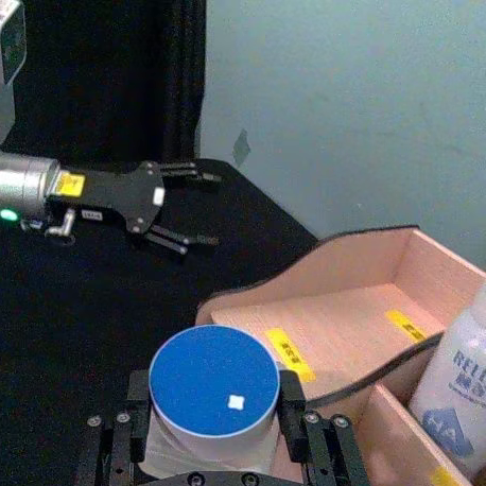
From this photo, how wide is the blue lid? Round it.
2 inches
